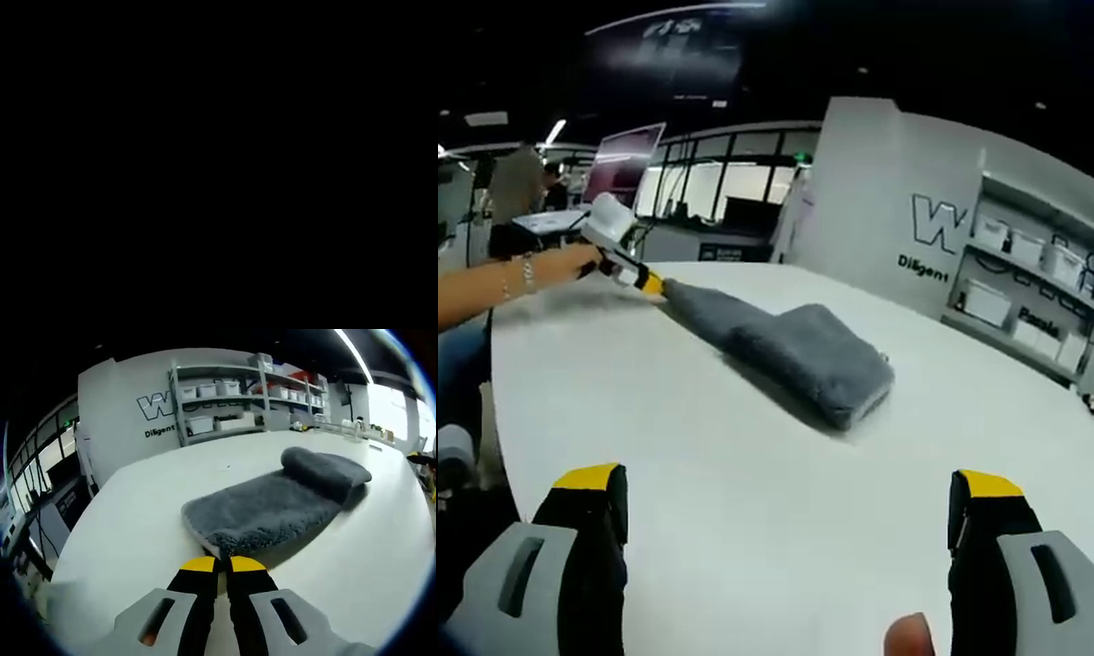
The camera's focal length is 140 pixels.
Operator: What's the depth of the shelves near 224,404 in this frame? In cm, please. Round it.
Robot: The depth is 245 centimetres.
Operator: How far is the spot at 150,438 from me, looking through this camera? In cm, please. Round it.
Robot: 215 centimetres.
Operator: Looking at this photo, would you say the desk near 122,519 is nearer to the camera than the spot at 182,561?
Robot: No
Operator: Let me know the depth of the spot at 215,484. In cm, please. Round it.
Robot: I'd say 32 centimetres.
Operator: Pick the farther one: the spot at 293,444 or the spot at 281,424.
Robot: I think the spot at 281,424.
Operator: Please compare the spot at 131,552 and the spot at 172,521 and say which is nearer to the camera.
Robot: Closer: the spot at 131,552
Operator: distance the spot at 281,424 and the shelves near 224,404
In cm, please. Round it.
Robot: The distance is about 115 centimetres.
Operator: How far does the spot at 215,484 sit from the desk near 122,519? In cm, please. Round it.
Robot: Looks like 22 centimetres.
